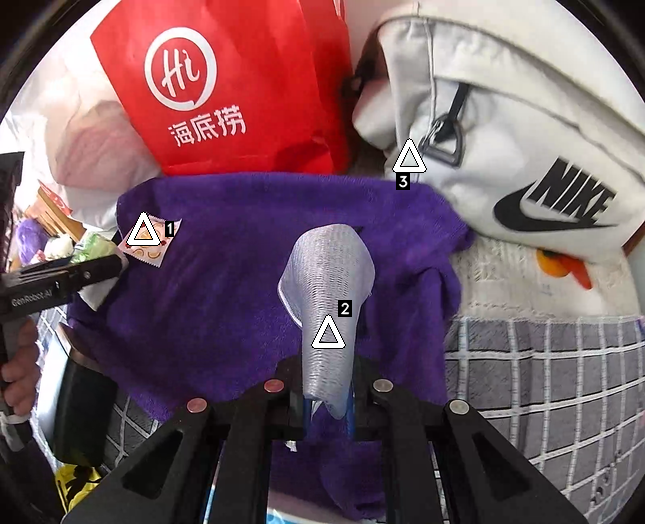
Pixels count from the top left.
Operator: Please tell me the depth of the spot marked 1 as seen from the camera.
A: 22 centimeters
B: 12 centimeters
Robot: A
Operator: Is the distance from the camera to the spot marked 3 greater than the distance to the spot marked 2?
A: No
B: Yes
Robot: B
